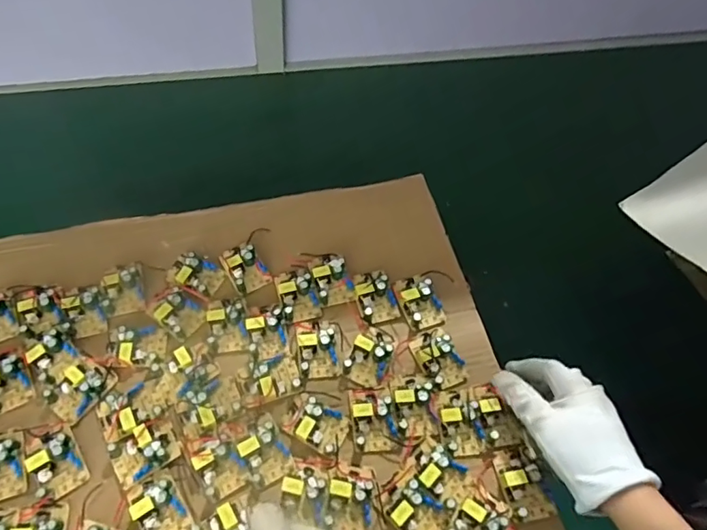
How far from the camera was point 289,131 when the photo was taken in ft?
2.874

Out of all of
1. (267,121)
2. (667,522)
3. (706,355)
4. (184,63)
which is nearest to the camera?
(667,522)

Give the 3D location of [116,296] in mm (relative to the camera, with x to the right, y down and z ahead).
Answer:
(-219, 29, 456)

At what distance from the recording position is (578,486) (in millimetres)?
366

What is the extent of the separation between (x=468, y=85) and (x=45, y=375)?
65.1 cm

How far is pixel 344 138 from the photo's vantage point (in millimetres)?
870

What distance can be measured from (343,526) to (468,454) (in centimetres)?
11.5

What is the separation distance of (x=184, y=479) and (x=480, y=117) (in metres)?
0.618

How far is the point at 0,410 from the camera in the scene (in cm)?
39.7

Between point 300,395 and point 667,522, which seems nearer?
point 667,522

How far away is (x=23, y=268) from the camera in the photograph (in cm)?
48.4

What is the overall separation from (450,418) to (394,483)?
0.068 m

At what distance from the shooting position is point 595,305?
704 millimetres

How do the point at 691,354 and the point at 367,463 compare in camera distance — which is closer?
the point at 367,463

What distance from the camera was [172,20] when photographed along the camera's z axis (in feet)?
4.284

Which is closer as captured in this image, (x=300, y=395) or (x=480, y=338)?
(x=300, y=395)

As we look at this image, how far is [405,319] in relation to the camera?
18.75 inches

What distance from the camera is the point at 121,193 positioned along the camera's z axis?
1.365m

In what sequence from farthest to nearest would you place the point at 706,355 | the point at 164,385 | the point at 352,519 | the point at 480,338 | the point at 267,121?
the point at 267,121
the point at 706,355
the point at 480,338
the point at 164,385
the point at 352,519

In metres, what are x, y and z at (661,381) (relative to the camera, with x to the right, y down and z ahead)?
(0.374, 0.143, 0.659)

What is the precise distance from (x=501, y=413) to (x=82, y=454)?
1.117 ft

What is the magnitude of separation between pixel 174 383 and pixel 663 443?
1.937 feet

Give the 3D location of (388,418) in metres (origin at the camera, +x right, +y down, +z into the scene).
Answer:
(0.028, 0.126, 0.424)
